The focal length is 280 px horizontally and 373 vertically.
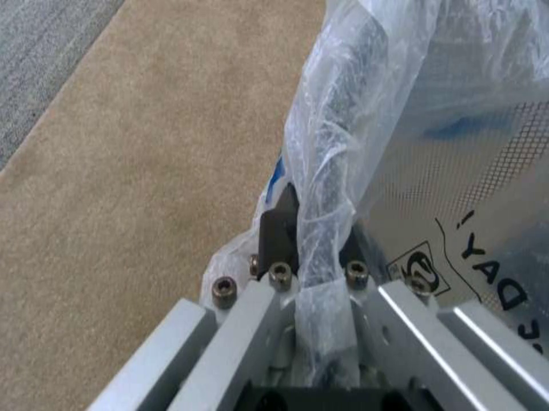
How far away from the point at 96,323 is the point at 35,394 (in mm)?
75

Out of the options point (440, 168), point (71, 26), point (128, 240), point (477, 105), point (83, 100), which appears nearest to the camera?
point (477, 105)

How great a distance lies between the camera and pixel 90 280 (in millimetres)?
360

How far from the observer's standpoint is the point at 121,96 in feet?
1.59

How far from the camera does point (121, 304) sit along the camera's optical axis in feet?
1.16

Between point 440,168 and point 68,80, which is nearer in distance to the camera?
point 440,168

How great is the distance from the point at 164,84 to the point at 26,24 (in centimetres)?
29.4

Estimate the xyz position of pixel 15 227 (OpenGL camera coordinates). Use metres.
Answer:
(-0.357, -0.021, -0.376)

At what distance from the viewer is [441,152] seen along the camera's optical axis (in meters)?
0.18

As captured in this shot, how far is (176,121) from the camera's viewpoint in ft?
1.56

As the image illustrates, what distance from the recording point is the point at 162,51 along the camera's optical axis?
1.767 ft

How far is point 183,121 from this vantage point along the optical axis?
0.48 m

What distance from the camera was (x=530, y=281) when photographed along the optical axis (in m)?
0.18

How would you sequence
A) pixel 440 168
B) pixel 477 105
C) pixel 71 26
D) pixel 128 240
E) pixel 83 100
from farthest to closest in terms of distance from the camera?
pixel 71 26, pixel 83 100, pixel 128 240, pixel 440 168, pixel 477 105

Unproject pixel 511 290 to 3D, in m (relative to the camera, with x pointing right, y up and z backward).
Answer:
(0.154, -0.041, -0.183)

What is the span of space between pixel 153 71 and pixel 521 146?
53.8cm

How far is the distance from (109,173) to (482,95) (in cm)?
45.7

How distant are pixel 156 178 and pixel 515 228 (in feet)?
1.39

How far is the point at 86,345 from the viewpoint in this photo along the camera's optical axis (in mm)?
331

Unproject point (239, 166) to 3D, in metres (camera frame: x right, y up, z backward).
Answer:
(-0.059, 0.050, -0.454)

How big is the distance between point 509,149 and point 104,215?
1.475ft

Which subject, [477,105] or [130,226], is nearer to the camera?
[477,105]

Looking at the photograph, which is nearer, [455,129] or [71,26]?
[455,129]
